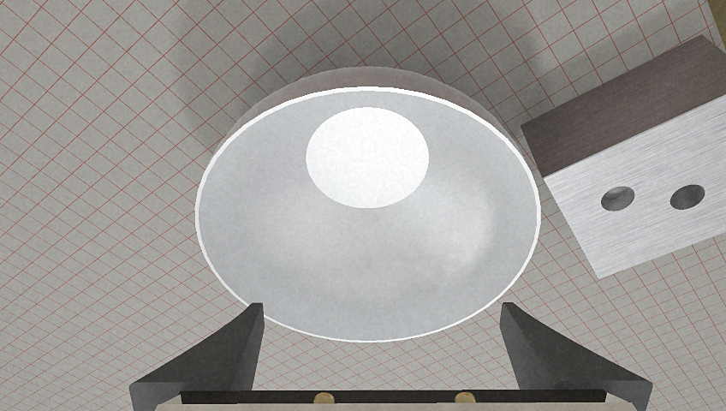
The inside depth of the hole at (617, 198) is 1.0 centimetres.
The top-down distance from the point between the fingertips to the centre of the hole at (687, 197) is 18.4 centimetres.
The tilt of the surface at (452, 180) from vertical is 55°.
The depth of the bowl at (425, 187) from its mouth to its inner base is 7.6 centimetres.
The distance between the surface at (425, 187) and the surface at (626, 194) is 12.3 centimetres.
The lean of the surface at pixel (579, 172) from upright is 90°.
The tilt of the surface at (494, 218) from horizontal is 60°.
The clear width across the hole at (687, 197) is 1.9 centimetres.
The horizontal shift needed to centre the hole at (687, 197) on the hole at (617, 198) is 3.9 centimetres.
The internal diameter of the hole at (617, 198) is 1.9 centimetres.
